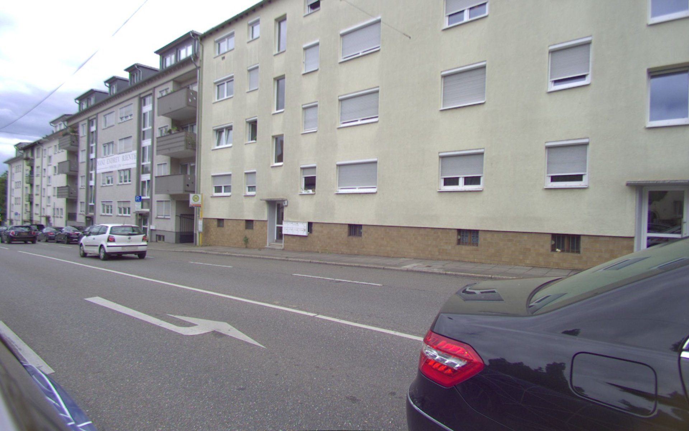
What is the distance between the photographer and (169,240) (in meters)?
26.3

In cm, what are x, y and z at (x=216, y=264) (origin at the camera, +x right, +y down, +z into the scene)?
(-472, 186, 1378)

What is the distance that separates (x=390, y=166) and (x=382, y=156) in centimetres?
59

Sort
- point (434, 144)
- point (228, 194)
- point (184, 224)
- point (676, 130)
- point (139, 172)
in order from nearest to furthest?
point (676, 130) < point (434, 144) < point (228, 194) < point (184, 224) < point (139, 172)

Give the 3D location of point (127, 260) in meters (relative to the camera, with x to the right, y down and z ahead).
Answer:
(-8.72, 1.85, 14.76)

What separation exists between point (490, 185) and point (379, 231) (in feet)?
15.2

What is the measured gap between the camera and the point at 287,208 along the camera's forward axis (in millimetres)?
18205

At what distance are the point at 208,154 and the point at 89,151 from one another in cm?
2349

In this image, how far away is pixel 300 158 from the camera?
1773 cm

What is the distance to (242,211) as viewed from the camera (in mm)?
20671

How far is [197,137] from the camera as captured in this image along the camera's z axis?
78.6ft

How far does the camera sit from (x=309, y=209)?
681 inches

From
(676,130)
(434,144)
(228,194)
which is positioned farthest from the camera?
(228,194)

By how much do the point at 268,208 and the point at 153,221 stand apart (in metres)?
13.8

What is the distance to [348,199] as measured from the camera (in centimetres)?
1577

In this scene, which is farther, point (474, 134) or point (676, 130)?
point (474, 134)

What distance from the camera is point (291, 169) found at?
1808 cm

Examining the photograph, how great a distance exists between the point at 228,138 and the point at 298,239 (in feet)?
29.1

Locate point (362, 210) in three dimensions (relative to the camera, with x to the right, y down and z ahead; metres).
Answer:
(1.02, -0.16, 15.26)

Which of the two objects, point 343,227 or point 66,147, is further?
point 66,147

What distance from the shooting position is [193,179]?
78.1ft

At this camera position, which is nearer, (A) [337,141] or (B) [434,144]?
(B) [434,144]

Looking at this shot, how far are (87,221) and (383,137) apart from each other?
3692cm
